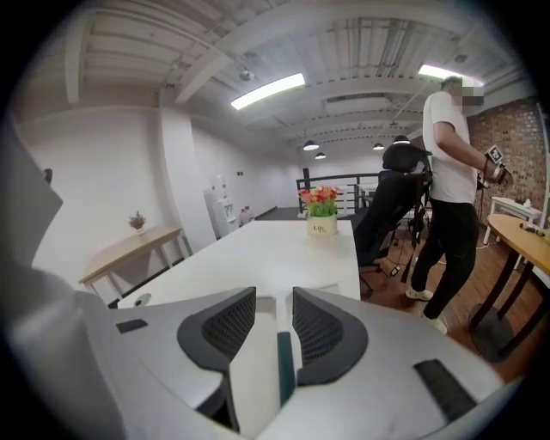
Operator: So how far away from us is the point at (233, 121) in this picture, in m? Format: JSON
Robot: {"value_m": 2.64}
Operator: Estimate the distance between the camera and the point at (319, 191). (Unit: m) Format: JSON
Robot: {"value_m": 0.42}
Operator: Say how much deeper the point at (250, 178) sits than the point at (223, 279). (Unit: m) Format: JSON
Robot: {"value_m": 3.19}
